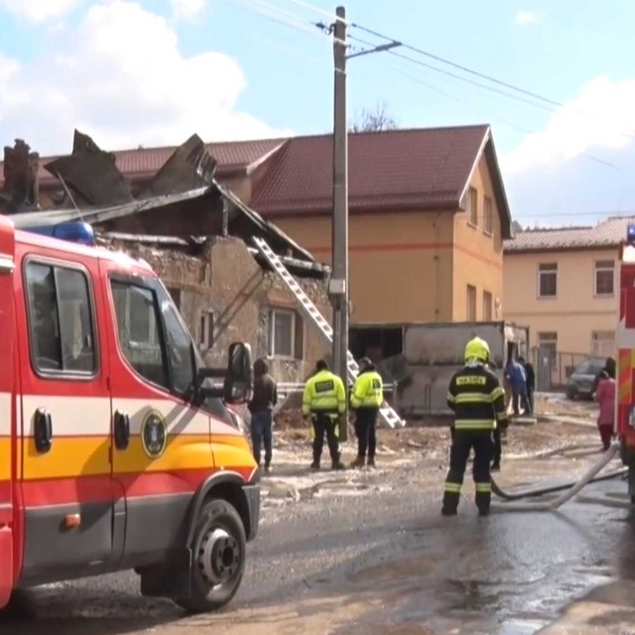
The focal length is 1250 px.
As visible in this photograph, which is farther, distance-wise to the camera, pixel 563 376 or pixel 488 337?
pixel 563 376

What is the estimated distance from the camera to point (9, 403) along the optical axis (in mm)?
6297

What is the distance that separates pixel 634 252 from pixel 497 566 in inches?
199

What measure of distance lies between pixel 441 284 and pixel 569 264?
731 inches

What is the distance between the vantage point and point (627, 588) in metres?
8.95

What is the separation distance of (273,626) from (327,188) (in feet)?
100

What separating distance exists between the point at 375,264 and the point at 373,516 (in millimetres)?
24162

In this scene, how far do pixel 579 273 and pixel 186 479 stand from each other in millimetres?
46754

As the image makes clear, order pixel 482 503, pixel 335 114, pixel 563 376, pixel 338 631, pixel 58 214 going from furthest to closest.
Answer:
pixel 563 376, pixel 335 114, pixel 58 214, pixel 482 503, pixel 338 631

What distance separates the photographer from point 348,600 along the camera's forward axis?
853 centimetres

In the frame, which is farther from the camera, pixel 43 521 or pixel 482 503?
pixel 482 503

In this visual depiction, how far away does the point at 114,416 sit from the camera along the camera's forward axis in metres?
7.18

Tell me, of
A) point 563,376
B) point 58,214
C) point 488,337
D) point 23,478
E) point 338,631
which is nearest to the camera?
point 23,478

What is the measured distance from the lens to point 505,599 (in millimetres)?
8491

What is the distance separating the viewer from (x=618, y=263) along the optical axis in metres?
13.3

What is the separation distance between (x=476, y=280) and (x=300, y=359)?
13.1 meters

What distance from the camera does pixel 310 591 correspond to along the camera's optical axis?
887 centimetres

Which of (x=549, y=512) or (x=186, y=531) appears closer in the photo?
(x=186, y=531)

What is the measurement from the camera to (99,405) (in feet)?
23.1

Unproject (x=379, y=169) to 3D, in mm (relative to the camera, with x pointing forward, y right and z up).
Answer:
(38643, 1910, 4567)

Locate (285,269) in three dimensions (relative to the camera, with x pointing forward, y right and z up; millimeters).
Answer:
(26009, -666, 1005)

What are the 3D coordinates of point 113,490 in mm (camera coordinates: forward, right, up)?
(7145, -1168, -988)

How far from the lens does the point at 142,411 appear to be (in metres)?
7.46
